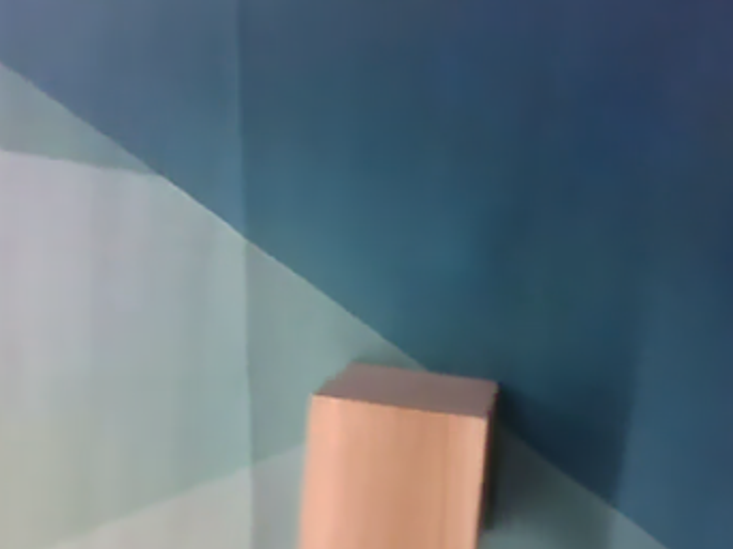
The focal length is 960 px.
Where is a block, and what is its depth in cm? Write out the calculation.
Location: (398, 430)
Edges: (306, 467), (484, 489)
Size in pixels = √((484 - 306)² + (489 - 467)²) = 179 px
Physical size ≈ 5.8 cm
Distance = focal length × physical size / size in pixels = 960 × 5.8 / 179 = 31.1 cm
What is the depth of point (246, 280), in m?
0.37
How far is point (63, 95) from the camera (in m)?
0.37
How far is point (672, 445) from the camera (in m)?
0.35
